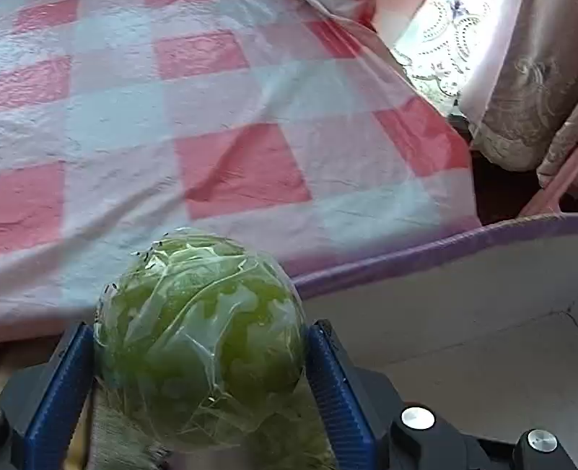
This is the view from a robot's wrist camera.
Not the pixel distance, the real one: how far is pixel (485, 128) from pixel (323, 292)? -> About 1.08 meters, straight-line.
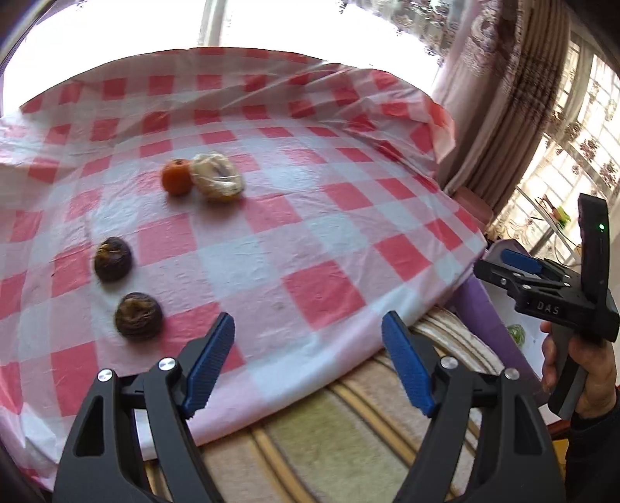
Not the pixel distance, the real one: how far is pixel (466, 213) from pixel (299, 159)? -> About 0.32 meters, straight-line.
